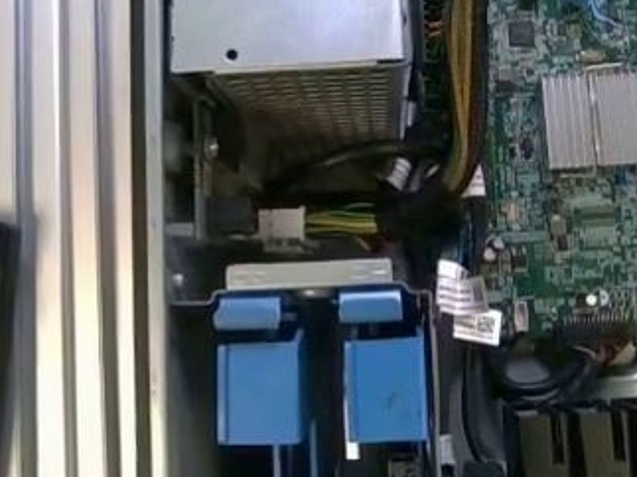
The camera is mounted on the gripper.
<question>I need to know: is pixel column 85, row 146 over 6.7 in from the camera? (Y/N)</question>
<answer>Y.</answer>
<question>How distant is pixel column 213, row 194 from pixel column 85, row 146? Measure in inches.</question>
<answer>About 6.6 in.</answer>
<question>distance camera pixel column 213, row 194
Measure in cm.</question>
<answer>About 23.7 cm.</answer>
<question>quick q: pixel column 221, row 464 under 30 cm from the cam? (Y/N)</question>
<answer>Y.</answer>
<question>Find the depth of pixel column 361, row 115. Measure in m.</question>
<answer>About 0.258 m.</answer>
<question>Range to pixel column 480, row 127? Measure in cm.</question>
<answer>About 26.6 cm.</answer>
